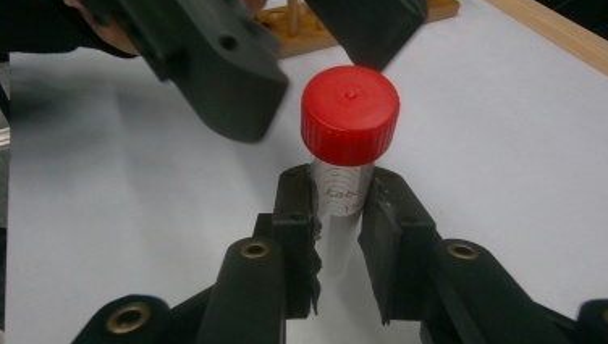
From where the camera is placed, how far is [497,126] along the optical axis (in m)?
0.287

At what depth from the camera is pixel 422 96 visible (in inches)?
12.17

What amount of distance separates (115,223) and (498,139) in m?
0.287

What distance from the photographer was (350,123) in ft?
0.226

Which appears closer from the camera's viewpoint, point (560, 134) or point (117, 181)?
point (117, 181)

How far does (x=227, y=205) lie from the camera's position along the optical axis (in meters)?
0.237

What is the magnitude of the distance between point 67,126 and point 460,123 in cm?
31.8

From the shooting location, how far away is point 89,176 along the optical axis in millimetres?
250

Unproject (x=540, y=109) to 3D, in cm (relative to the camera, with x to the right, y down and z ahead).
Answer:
(20.3, -5.4, 30.0)

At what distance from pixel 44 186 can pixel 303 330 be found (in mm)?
205

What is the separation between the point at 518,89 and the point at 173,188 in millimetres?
305

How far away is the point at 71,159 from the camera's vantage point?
10.23 inches

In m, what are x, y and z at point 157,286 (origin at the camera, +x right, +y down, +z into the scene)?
(-0.085, 0.067, 0.202)

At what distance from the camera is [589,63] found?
375 mm

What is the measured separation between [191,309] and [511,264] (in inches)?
8.35

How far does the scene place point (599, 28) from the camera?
4.279 ft

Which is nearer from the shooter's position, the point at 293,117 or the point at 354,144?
the point at 354,144

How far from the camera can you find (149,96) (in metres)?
0.305

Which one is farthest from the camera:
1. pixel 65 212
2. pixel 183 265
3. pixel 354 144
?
pixel 65 212

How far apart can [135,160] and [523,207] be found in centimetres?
27.8

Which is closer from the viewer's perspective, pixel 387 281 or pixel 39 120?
pixel 387 281

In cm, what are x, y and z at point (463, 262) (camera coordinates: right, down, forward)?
(3.0, 1.7, 6.6)

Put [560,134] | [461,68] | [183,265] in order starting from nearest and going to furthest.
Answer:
[183,265] → [560,134] → [461,68]
